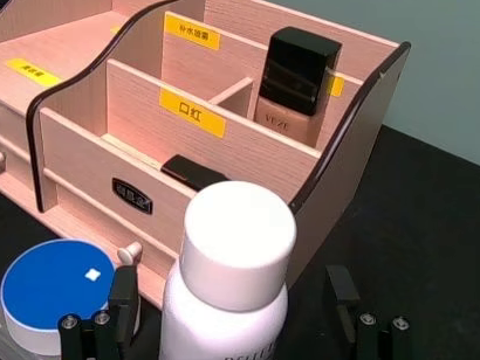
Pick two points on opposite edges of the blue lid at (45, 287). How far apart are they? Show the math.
True span ≈ 5.1 cm
Endpoints: (3, 303), (111, 263)
Span in the image = √((111 − 3)² + (303 − 263)²) = 115 px
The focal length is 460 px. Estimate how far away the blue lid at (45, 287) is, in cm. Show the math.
Distance = focal length × true span ÷ span in the image = 460 × 5.1 ÷ 115 = 20.4 cm
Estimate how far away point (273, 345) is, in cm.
15.7
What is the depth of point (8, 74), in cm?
32.3
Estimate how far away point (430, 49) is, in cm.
44.5
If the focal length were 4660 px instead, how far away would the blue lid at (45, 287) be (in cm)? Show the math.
Distance = focal length × true span ÷ span in the image = 4660 × 5.1 ÷ 115 = 206.7 cm
